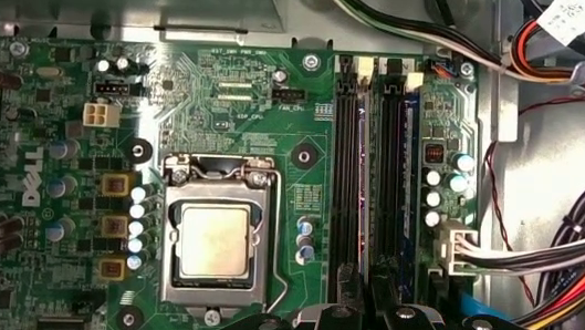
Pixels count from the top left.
vertically in the picture, does the motherboard @ (180, 189) go down or up to reach the square silver processor socket?
down
With the gripper camera view in mind, would the square silver processor socket be wider than 3 inches?
no
Which way sideways should the motherboard @ (180, 189) move so that it sits halfway across the photo horizontally?
right
